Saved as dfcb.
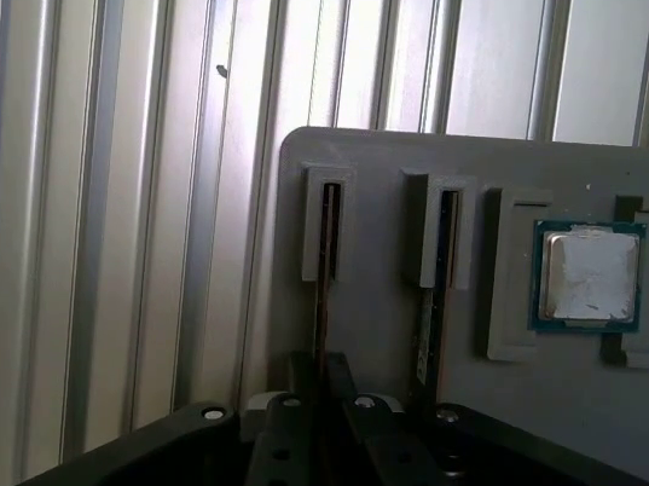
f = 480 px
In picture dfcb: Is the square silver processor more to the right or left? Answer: right
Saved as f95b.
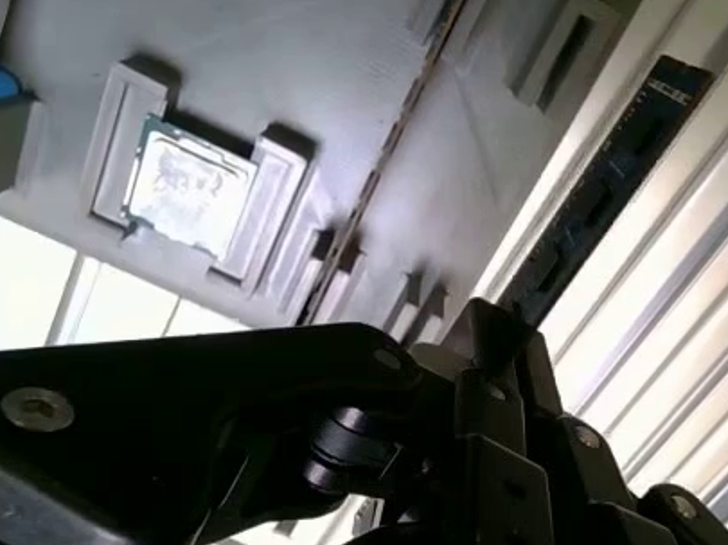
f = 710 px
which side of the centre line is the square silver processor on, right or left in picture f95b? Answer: left
